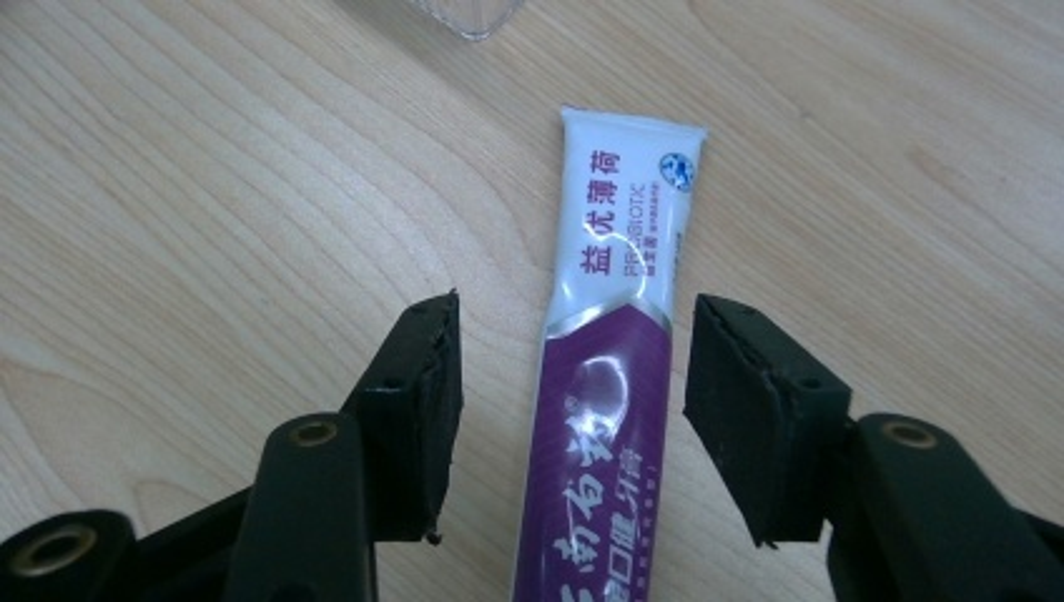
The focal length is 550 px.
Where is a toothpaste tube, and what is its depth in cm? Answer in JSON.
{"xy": [588, 520], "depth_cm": 12.7}
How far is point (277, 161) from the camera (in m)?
0.173
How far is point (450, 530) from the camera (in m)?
0.146
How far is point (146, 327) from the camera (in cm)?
15.9
